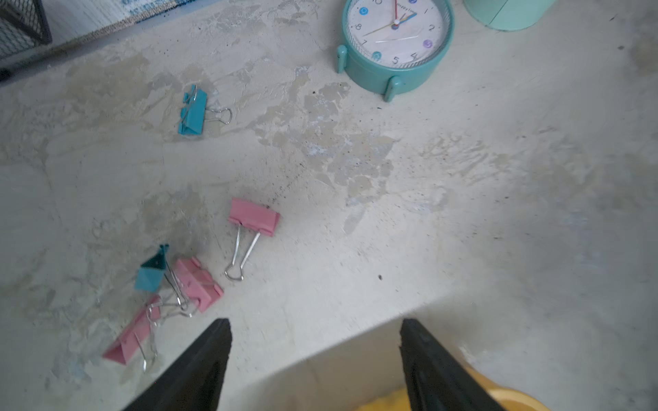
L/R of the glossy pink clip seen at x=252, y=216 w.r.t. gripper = left
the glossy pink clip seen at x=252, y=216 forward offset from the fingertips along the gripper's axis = 14.4cm
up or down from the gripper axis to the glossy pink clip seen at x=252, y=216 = down
